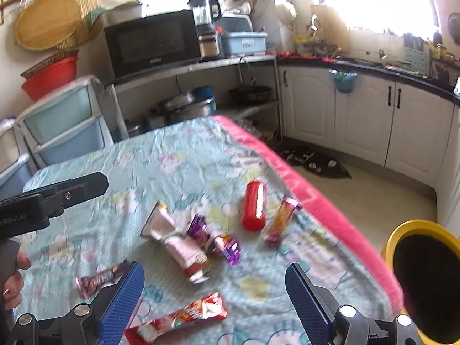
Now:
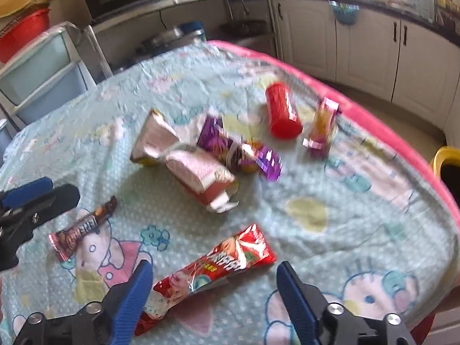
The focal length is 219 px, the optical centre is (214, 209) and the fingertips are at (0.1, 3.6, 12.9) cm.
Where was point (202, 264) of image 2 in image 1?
[180, 313]
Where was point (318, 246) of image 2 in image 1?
[256, 310]
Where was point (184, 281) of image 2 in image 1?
[168, 321]
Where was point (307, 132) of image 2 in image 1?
[269, 227]
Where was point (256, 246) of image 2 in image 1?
[215, 306]
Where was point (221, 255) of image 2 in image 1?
[192, 309]
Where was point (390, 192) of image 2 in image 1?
[324, 274]
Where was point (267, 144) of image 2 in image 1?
[237, 235]
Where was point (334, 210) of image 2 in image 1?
[274, 287]
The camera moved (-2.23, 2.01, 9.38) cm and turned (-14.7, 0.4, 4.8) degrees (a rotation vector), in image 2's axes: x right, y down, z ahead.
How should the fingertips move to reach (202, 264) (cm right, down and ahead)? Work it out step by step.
Same point in image 1: (180, 313)
Lens distortion: too large to triangulate
Depth by eye ≈ 13.4 cm
Right of the camera = (x - centre x) × depth / focal length = (202 - 214) × 13.4 / 219 = -0.7 cm
Down from the camera = (y - centre y) × depth / focal length = (264 - 209) × 13.4 / 219 = 3.4 cm
Offset = (right, down, depth) - fingertips = (-0.7, 3.4, 13.4) - (0.1, 3.6, 12.9) = (-0.8, -0.2, 0.5) cm
Between the fingers? maybe
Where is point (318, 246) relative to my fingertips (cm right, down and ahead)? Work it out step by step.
Same point in image 1: (256, 310)
Lens distortion: noticeable, but triangulation still works here
Without the rotation = (256, 310) rotated by (14.7, -0.4, -4.8) degrees = (257, 244)
Parallax in x = 257 - 318 = -61 px
Pixels from centre = 257 - 214 = 43 px
Depth = (focal length × move right - pixels from centre × move ahead) / parallax = (219 × (-2.23) - 43 × 9.38) / (-61) = (-488.37 - 403.34) / (-61) = -891.71 / (-61) = 14.6 cm
Right of the camera ≈ 7.6 cm
Down from the camera ≈ 2.7 cm
Offset = (right, down, depth) - fingertips = (7.6, 2.7, 14.6) - (0.1, 3.6, 12.9) = (7.5, -0.9, 1.7) cm
Between the fingers? no
